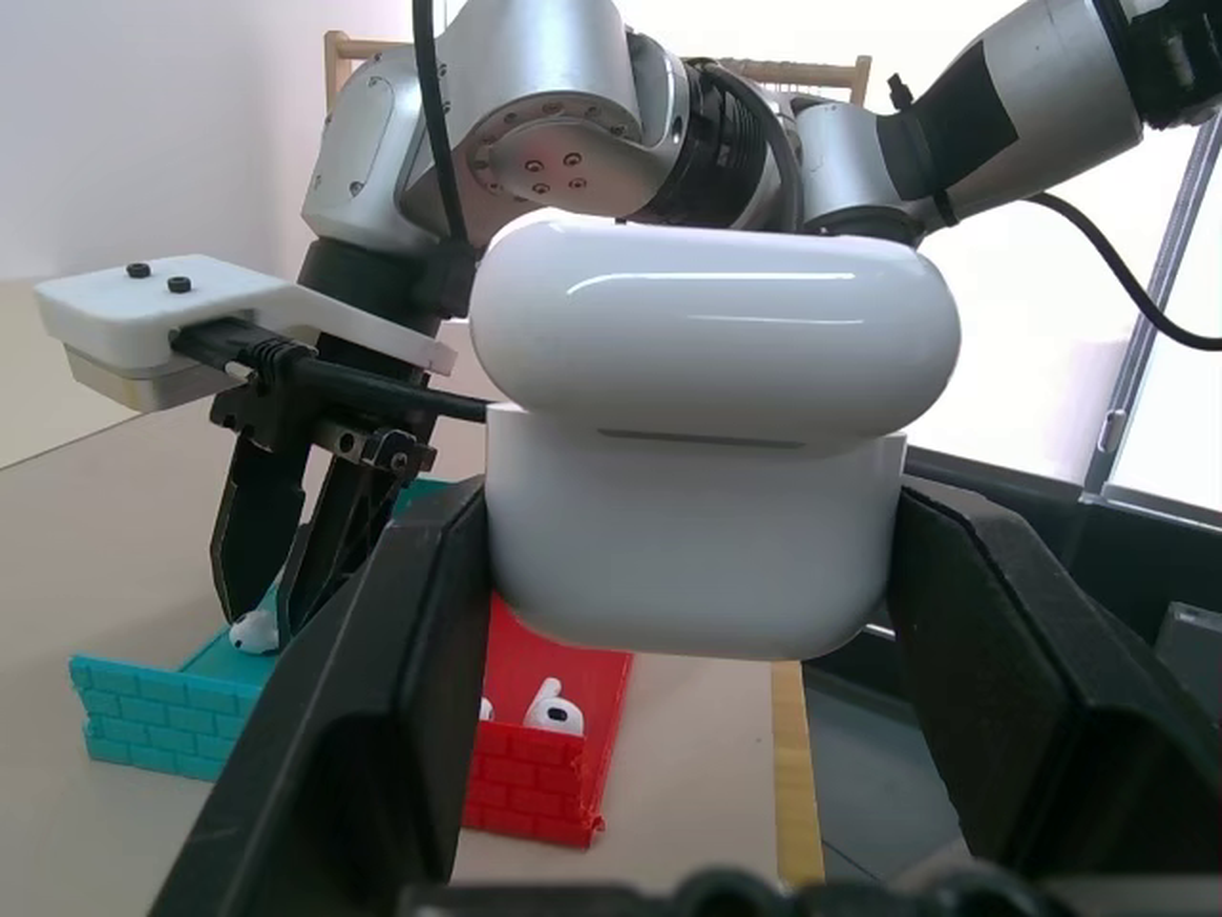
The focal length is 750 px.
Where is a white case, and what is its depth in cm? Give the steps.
Pixel: (697, 459)
Edge pixels: (686, 654), (722, 231)
Apparent span = √((722 - 686)² + (654 - 231)²) = 425 px
True span ≈ 4.9 cm
Distance from the camera = focal length · true span / apparent span = 750 · 4.9 / 425 = 8.6 cm
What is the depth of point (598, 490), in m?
0.085
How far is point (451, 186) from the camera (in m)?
0.230
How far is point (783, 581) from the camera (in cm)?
8.7
